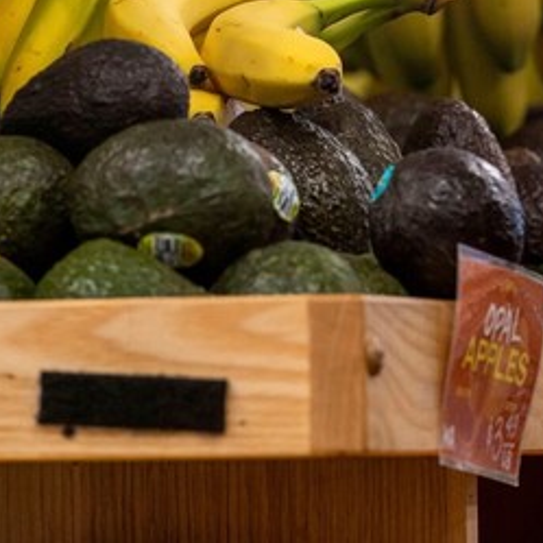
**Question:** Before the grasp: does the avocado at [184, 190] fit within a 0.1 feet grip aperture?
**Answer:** No

